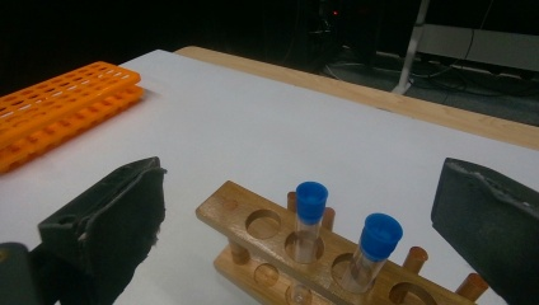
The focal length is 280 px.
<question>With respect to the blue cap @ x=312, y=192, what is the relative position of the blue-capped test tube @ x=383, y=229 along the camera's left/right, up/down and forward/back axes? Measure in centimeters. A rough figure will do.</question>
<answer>right 3; down 1; back 2</answer>
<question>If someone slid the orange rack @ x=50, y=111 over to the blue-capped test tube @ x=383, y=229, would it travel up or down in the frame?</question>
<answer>down</answer>
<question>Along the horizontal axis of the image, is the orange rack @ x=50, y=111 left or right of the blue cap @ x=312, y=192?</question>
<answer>left</answer>
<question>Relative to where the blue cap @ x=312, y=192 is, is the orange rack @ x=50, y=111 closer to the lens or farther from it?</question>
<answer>farther</answer>
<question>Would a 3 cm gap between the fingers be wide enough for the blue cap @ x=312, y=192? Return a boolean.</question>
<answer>True</answer>
